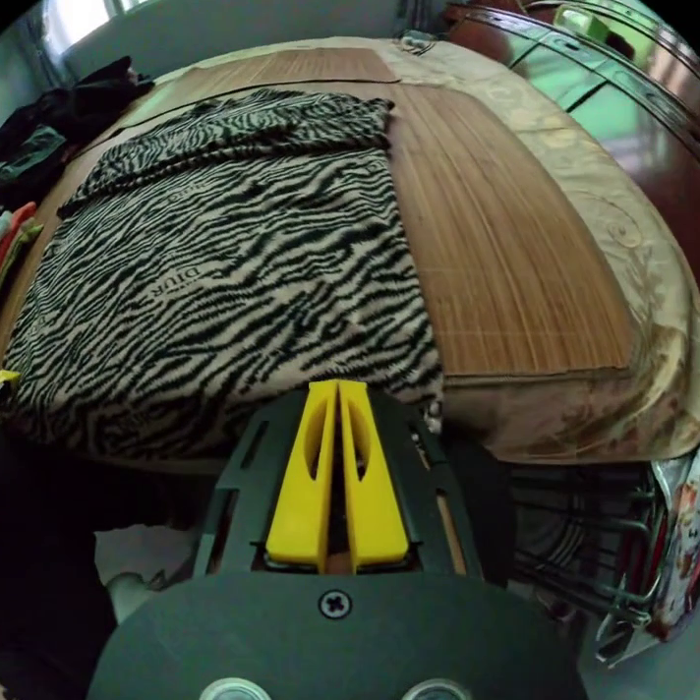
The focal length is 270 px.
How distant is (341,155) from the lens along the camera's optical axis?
31.2cm

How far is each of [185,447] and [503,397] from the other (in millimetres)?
284

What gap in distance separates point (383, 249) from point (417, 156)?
0.700ft

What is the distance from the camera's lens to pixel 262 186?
28.9cm

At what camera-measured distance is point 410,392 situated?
0.641 feet

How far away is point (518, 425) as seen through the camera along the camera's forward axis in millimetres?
222

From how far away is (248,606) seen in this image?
0.035 m

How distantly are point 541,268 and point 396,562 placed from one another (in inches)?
12.31

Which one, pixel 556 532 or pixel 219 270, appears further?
pixel 556 532

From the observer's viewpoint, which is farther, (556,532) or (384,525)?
(556,532)

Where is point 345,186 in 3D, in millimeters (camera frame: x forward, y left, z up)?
(285, 4, 187)

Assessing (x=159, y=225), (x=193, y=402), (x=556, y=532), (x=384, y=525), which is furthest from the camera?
(x=556, y=532)

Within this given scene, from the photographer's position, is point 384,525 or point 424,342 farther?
point 424,342

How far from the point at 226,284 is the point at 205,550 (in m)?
0.222

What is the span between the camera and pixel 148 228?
0.881 feet

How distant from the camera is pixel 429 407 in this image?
19.7 cm

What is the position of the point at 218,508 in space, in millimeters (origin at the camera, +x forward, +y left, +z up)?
(60, 36, -42)

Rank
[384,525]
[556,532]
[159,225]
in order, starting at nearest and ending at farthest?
[384,525] → [159,225] → [556,532]

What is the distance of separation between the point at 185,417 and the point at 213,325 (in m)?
0.079

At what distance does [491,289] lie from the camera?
9.37 inches

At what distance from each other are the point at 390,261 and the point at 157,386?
0.740 feet

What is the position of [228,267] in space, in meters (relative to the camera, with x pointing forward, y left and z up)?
(0.236, 0.112, 0.079)

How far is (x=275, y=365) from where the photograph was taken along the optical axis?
19.7 cm
